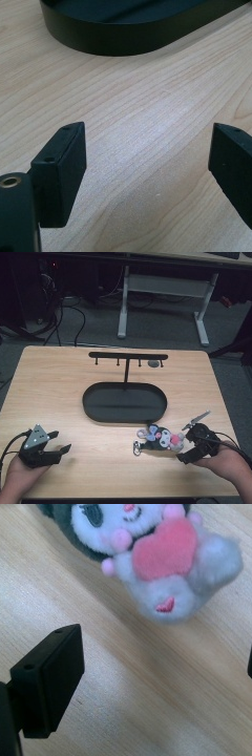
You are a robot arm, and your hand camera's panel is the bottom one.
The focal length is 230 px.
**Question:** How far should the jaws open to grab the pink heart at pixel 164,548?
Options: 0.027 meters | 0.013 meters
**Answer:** 0.027 meters

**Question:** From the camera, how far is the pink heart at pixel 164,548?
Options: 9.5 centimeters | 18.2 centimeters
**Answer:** 9.5 centimeters

